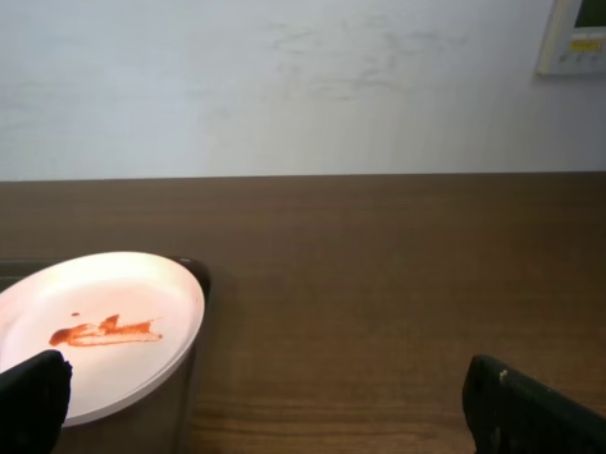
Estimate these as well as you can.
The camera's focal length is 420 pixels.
Query: Based on the image, should the gripper go left or right to retreat from the brown tray at <146, 429>?
Result: Right
Query: Please state how far the brown tray at <146, 429> has to travel left/right, up/down and forward/back, in directions relative to the camera, to get to the sauce-speckled plate at <109, 307>. (Unit: inches) Round it.
Result: Left 2 inches; up 2 inches; forward 4 inches
